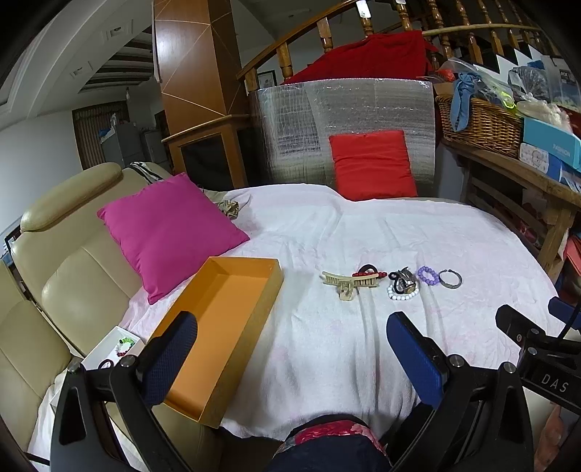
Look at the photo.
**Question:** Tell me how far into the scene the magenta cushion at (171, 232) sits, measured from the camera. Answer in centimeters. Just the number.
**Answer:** 59.3

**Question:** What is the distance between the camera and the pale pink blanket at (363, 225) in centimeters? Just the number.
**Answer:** 70.6

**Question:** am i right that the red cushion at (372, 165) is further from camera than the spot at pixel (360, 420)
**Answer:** yes

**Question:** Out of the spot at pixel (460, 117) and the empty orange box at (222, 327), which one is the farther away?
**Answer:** spot at pixel (460, 117)

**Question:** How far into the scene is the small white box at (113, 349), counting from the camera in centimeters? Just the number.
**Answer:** 40.6

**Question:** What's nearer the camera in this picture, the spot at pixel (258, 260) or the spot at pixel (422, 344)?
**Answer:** spot at pixel (422, 344)

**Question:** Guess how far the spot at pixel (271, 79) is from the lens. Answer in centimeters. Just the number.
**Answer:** 354.0

